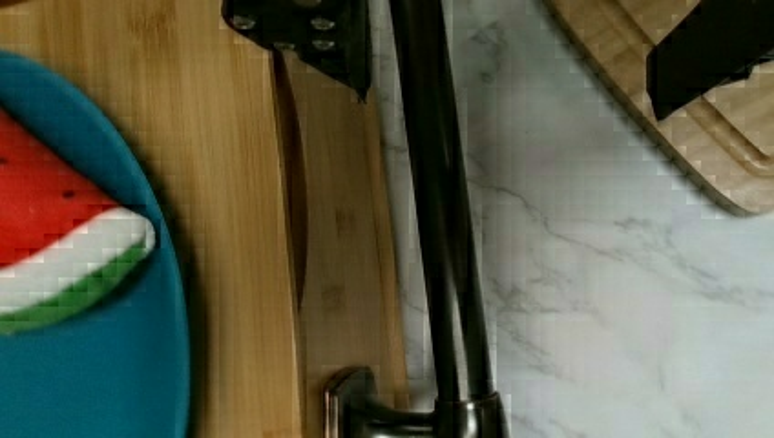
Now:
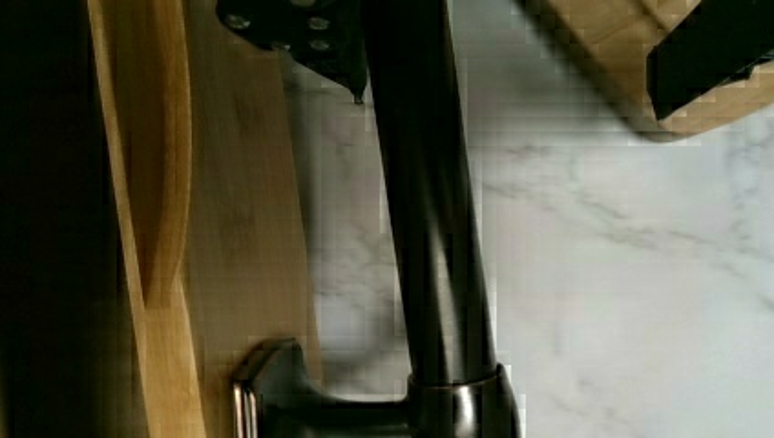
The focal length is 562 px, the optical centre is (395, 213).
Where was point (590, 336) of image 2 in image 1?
[690, 377]
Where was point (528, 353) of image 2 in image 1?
[637, 388]
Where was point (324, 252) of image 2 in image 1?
hidden
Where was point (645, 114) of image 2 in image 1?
[727, 196]
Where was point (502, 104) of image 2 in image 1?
[609, 188]
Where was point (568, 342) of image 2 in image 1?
[671, 381]
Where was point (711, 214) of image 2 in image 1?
out of view
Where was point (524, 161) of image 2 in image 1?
[629, 232]
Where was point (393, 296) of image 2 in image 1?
[523, 338]
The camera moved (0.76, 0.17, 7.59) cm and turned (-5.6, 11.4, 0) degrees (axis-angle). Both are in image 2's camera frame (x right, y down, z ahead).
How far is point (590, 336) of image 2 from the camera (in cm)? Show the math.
Match in image 1: (690, 377)
Lens distortion: small
With the camera's turn undone = (690, 377) rotated by (5.6, -11.4, 0) degrees = (555, 309)
Parallax in x = 555 - 590 = -35 px
Pixels from centre = 555 - 395 = 160 px
Depth = (focal length · move right - pixels from centre · move ahead) / parallax = (562 · 0.76 - 160 · 7.59) / (-35) = (427.12 - 1214.4) / (-35) = -787.28 / (-35) = 22.5 cm
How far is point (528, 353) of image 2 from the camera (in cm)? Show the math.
Match in image 1: (637, 388)
Lens distortion: small
With the camera's turn undone = (637, 388) rotated by (5.6, -11.4, 0) degrees = (509, 321)
Parallax in y = 321 - 353 = -32 px
Pixels from centre = 321 - 213 = 108 px
Depth = (focal length · move down - pixels from centre · move ahead) / parallax = (562 · 0.17 - 108 · 7.59) / (-32) = (95.54 - 819.72) / (-32) = -724.18 / (-32) = 22.6 cm
